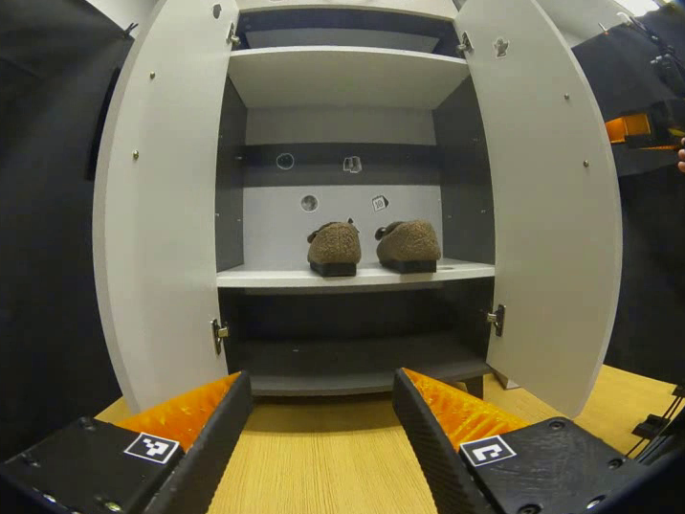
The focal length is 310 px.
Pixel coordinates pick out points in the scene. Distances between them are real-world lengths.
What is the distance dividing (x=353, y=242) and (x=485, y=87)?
1.224 ft

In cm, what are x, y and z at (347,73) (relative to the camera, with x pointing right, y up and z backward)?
(1.3, 40.8, -50.1)

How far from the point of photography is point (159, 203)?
0.27 m

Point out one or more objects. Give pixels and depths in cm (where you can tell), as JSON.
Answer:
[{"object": "cabinet", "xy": [347, 75], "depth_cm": 51.0}, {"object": "wooden floor", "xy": [320, 477]}]

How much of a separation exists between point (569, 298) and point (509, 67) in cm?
36.9

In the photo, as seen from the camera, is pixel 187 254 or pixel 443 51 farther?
pixel 443 51

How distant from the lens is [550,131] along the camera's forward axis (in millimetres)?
281

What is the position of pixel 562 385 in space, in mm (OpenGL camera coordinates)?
(274, -186, -277)

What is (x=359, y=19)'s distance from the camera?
47.5 centimetres

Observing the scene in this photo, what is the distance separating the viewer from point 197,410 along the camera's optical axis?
10.1 cm

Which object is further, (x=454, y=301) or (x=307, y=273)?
(x=454, y=301)

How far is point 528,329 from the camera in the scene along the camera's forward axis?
14.45 inches

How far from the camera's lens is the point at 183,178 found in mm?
329

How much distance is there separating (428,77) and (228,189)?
47.7 cm

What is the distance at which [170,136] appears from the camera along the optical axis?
28.0 centimetres

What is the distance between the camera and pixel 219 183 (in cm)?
49.0

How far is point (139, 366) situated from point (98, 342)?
72.6cm

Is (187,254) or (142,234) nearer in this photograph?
(142,234)
